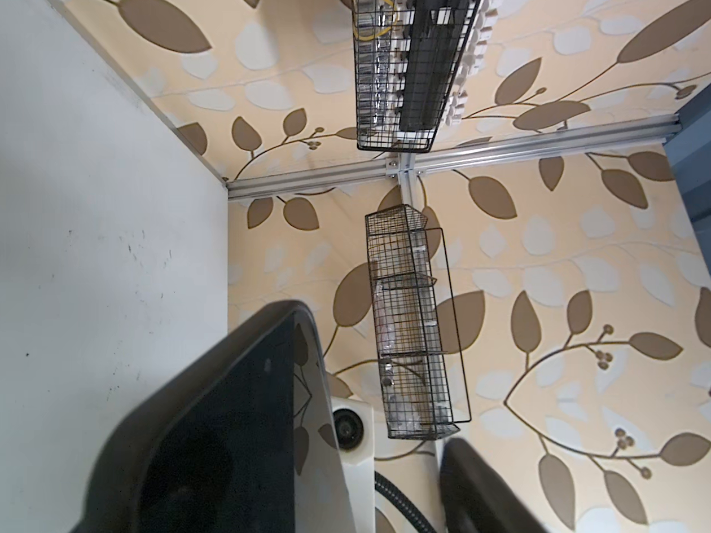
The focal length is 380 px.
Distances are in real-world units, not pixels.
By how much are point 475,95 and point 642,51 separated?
0.24 m

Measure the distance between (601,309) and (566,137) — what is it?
0.33 m

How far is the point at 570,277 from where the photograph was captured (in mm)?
803

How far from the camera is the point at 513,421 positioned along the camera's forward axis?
754 mm

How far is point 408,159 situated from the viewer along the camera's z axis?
2.651ft

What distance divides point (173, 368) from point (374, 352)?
0.40 metres

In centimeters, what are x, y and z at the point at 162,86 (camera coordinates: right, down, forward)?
(-30.3, -26.5, 54.4)

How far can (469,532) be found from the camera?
8.7 centimetres

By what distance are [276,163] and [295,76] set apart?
264 mm

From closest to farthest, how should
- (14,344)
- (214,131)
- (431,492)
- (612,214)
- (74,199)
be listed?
(14,344) → (74,199) → (214,131) → (431,492) → (612,214)

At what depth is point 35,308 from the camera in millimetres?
321

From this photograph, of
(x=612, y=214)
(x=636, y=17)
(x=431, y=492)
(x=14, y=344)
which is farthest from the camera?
(x=612, y=214)

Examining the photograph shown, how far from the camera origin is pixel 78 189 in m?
0.38

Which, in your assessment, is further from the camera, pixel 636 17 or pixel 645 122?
pixel 645 122

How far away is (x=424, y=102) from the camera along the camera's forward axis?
0.38m

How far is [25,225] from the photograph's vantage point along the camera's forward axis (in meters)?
0.32

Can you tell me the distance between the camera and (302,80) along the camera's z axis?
578 millimetres

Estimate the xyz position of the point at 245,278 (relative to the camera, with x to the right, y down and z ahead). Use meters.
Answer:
(-0.258, 0.024, 0.852)

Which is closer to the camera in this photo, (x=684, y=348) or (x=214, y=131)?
(x=214, y=131)

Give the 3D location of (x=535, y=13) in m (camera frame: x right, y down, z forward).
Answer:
(0.239, -0.321, 0.524)

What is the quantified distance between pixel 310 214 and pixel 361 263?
165mm

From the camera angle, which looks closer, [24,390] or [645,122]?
[24,390]

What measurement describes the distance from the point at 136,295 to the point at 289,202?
47.0cm
